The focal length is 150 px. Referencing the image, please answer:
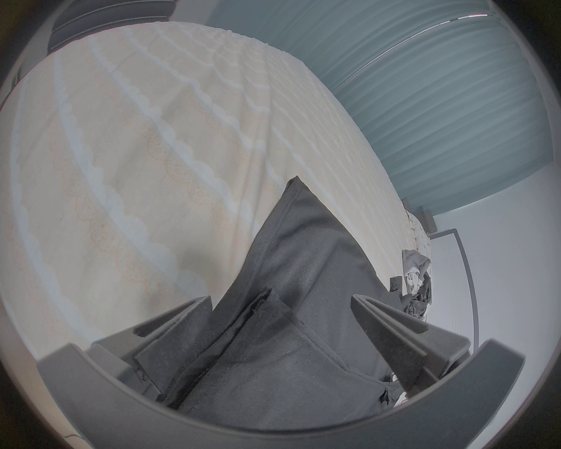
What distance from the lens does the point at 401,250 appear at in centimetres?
57.2

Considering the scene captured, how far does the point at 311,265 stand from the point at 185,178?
0.508 ft

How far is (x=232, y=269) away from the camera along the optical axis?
119mm

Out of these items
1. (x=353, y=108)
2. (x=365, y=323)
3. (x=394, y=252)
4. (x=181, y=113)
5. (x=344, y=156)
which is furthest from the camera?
(x=353, y=108)

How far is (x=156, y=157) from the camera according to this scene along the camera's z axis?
0.101m

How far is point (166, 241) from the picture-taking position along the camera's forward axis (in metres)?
0.094

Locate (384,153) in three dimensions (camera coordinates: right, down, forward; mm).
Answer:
(1038, -695, 1209)

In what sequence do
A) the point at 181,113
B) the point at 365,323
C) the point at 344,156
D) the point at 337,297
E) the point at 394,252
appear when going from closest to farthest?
the point at 365,323 → the point at 181,113 → the point at 337,297 → the point at 344,156 → the point at 394,252

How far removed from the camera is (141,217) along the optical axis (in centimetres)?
8.6

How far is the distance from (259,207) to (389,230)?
1.830ft

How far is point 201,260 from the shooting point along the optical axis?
4.20 inches

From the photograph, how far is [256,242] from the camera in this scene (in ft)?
0.448

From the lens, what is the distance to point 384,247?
0.394m

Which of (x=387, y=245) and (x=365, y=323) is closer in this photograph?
(x=365, y=323)

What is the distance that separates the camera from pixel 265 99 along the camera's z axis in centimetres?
21.6

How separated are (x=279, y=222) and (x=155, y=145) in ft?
0.464

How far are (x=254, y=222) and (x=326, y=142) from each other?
12.02 inches

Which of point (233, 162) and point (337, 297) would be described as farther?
point (337, 297)

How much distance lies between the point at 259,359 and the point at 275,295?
0.055 metres

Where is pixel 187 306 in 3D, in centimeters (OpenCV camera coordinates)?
(-5.0, 4.5, 7.0)

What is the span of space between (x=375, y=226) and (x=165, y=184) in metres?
0.461

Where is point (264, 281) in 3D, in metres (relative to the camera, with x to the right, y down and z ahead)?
(-0.012, 0.049, 0.127)
